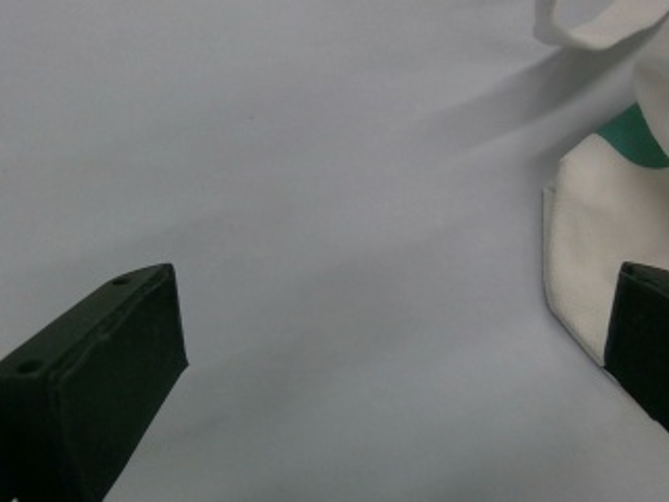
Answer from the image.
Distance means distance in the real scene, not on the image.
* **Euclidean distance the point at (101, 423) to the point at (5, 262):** 10.1 centimeters
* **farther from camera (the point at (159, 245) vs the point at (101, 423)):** The point at (159, 245)
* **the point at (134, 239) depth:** 14.6 centimeters
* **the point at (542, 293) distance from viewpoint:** 14.7 centimeters
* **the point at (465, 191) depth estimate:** 16.0 centimeters
